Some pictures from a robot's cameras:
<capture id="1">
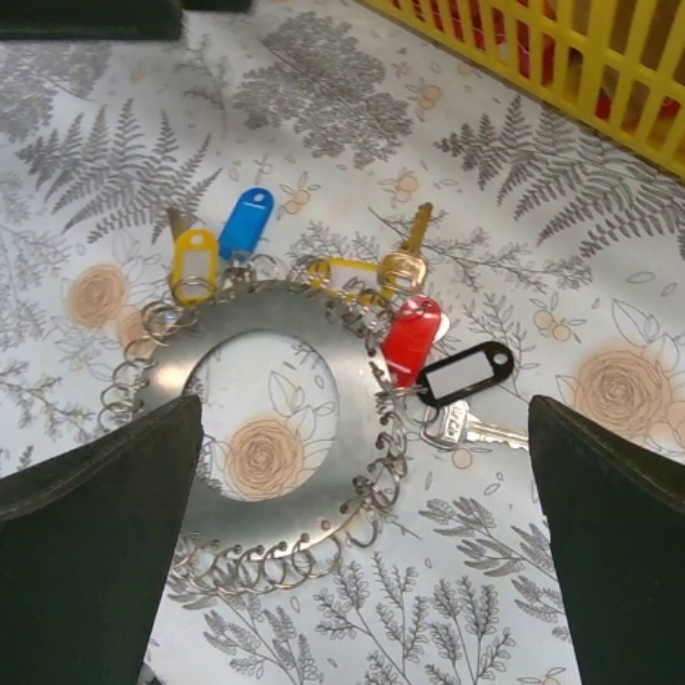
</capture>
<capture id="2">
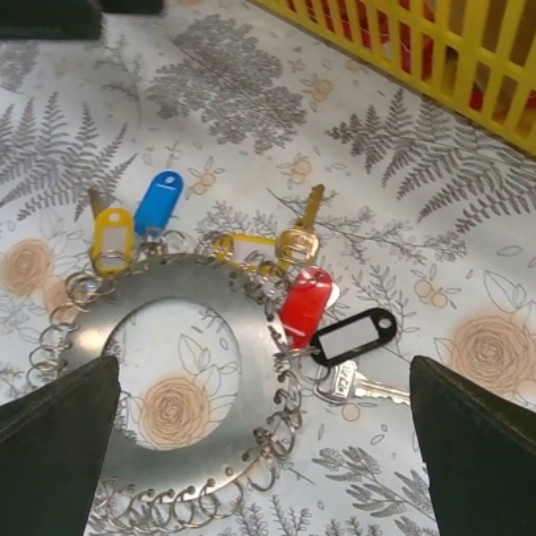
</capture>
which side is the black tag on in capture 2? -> right
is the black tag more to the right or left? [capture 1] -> right
